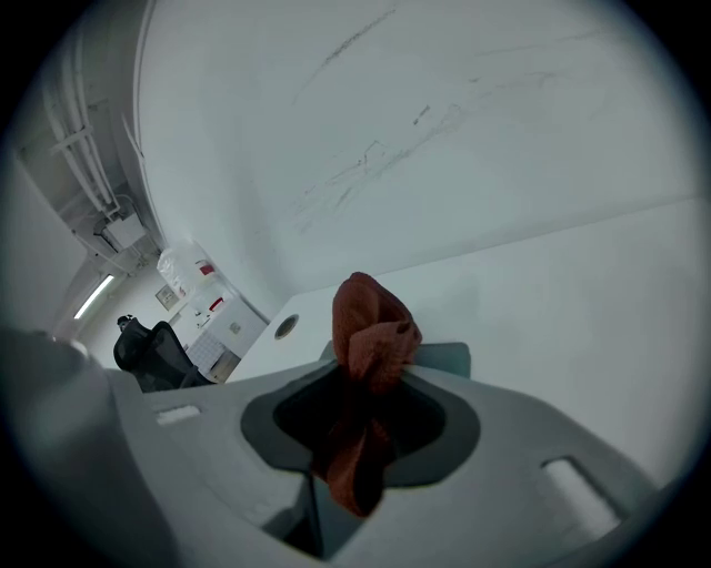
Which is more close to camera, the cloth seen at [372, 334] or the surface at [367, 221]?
cloth seen at [372, 334]
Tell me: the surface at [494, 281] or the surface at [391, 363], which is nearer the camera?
surface at [391, 363]
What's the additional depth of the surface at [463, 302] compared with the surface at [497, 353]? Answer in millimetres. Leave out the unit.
55
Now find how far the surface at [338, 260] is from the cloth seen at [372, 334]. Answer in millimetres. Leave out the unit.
259
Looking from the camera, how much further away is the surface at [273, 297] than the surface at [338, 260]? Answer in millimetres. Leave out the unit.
323
